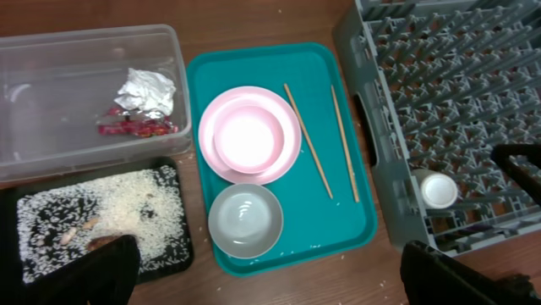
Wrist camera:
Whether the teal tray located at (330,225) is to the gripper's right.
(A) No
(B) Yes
(B)
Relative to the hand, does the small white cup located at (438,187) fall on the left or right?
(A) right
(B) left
(A)
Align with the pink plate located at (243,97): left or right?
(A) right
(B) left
(B)
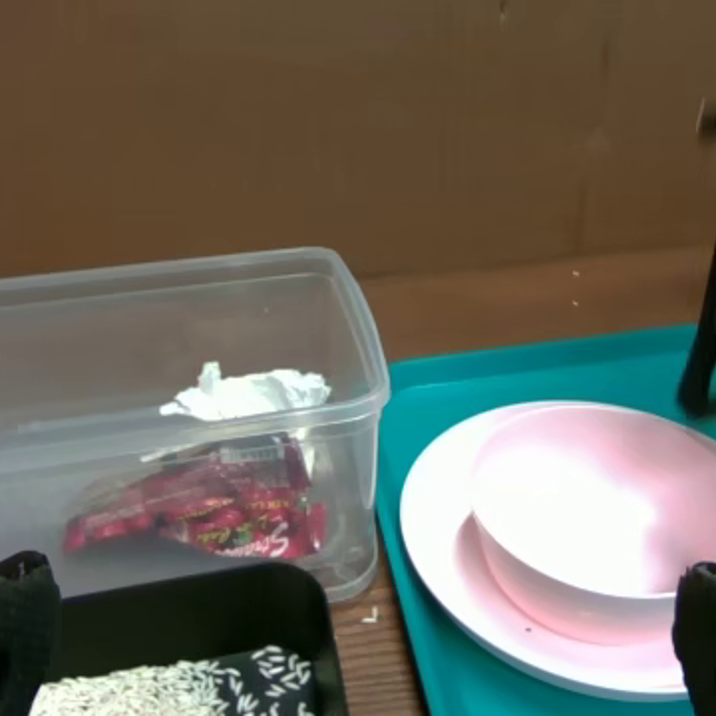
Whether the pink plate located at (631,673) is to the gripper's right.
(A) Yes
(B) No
(A)
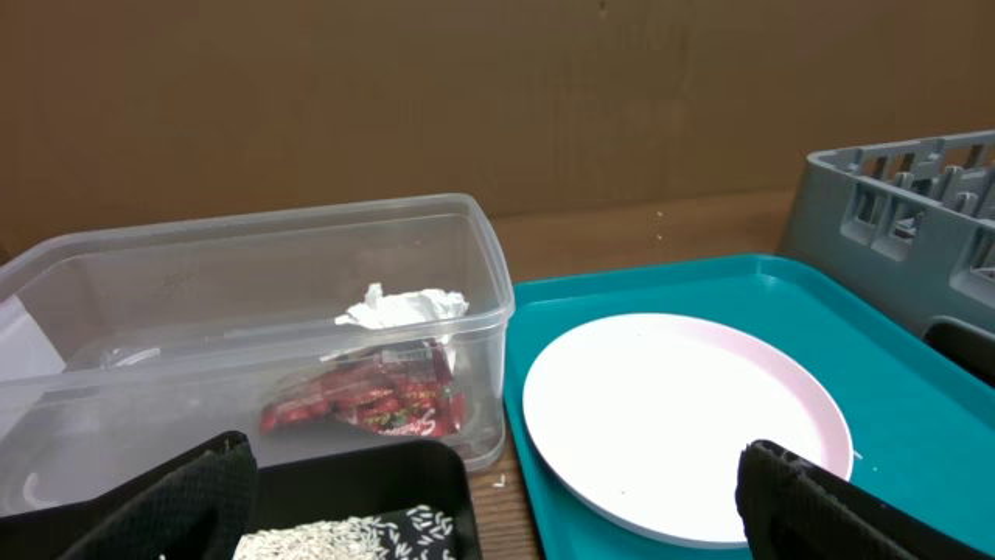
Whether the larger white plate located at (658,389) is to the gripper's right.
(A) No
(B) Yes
(B)
